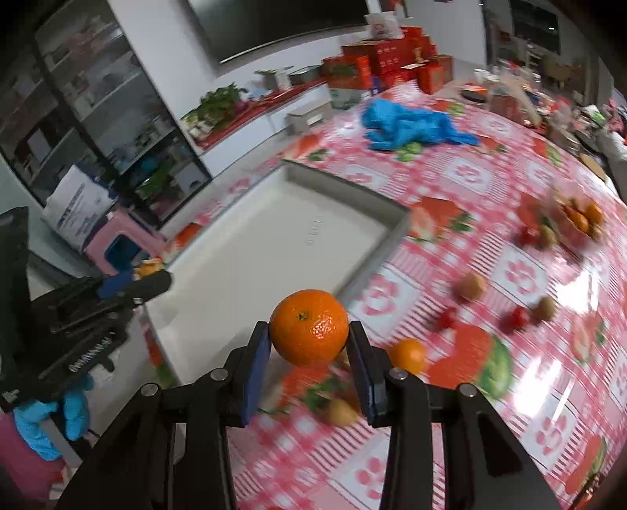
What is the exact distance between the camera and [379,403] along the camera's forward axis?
0.226 feet

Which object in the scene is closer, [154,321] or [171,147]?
[154,321]

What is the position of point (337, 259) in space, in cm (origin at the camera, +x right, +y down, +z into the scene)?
(3.3, -1.0, 25.9)

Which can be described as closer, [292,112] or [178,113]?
[178,113]

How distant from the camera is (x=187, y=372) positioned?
0.224m

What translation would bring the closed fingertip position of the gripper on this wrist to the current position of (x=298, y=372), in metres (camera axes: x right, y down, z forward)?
(-0.009, 0.060, 0.080)

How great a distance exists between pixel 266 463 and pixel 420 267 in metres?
0.246

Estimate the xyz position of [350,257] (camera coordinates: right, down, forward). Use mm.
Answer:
(47, -12, 257)

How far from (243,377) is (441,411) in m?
0.072

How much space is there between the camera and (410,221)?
23.1 centimetres

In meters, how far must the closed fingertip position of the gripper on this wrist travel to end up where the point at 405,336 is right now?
0.116

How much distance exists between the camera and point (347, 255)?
0.259 m

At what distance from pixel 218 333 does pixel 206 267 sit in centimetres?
10.2

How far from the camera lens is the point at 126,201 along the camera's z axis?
3.624ft

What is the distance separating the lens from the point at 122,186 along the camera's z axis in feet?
3.437

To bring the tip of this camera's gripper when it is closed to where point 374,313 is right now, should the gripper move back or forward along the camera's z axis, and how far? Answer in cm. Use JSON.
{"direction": "forward", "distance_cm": 9.1}

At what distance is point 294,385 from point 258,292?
4.26 inches

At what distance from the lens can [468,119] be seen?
35.8 cm

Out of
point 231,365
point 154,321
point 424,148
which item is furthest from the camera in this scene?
point 424,148

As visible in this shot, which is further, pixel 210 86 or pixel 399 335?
pixel 210 86

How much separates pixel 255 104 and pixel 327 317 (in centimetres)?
180.2

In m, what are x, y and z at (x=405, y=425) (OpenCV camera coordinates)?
(0.028, 0.045, 0.054)

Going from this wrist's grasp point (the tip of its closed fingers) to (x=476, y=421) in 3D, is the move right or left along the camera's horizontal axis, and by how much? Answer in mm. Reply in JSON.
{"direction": "right", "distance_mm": 51}

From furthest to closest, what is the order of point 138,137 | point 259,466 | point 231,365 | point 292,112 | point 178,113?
point 292,112 → point 178,113 → point 138,137 → point 259,466 → point 231,365

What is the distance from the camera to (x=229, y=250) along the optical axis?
0.312 m

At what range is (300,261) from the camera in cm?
27.1

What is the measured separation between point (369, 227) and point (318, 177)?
101 millimetres
